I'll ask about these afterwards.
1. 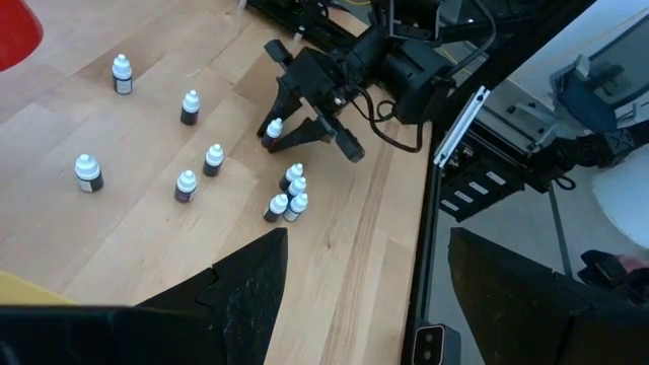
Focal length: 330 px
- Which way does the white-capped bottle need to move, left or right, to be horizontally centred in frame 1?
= right
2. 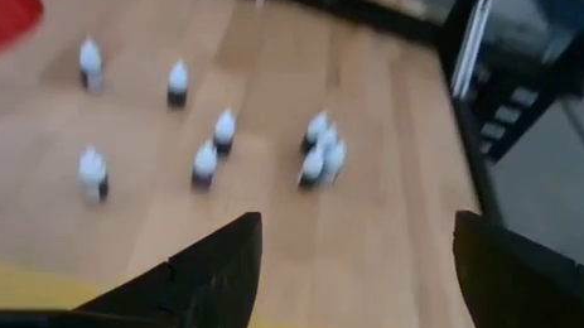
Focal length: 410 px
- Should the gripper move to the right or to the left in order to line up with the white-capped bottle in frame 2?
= left
